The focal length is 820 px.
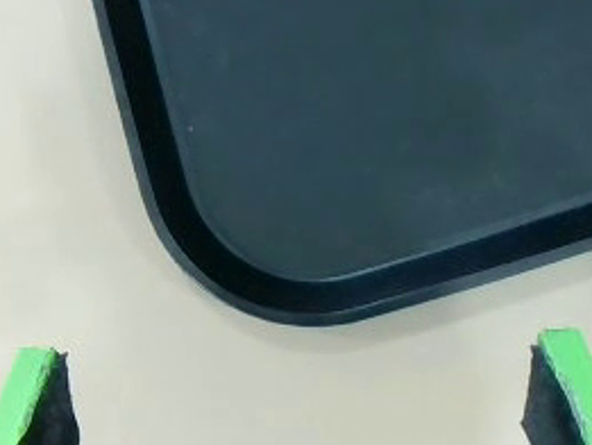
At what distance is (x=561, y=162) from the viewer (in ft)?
0.90

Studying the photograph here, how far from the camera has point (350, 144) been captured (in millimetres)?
279

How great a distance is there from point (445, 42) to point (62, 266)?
15.8cm

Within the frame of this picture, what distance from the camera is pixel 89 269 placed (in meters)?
0.29

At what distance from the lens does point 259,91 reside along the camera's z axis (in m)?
0.28

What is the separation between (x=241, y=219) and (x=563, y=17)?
134mm

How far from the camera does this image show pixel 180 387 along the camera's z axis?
287mm

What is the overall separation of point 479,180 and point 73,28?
6.13 inches

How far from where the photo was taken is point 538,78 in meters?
0.27

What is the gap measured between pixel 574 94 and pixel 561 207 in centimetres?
4.0

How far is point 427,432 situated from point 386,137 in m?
0.10

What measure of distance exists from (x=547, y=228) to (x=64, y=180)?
0.17m

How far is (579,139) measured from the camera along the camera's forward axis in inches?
10.77

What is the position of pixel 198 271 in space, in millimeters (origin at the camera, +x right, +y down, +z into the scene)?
(-32, 16, 271)

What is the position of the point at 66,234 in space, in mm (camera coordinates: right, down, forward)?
(-83, 5, 290)

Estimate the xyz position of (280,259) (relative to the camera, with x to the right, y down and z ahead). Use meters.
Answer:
(-0.005, 0.013, 0.281)

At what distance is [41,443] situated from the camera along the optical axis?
120 mm

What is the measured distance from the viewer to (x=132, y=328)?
0.29m
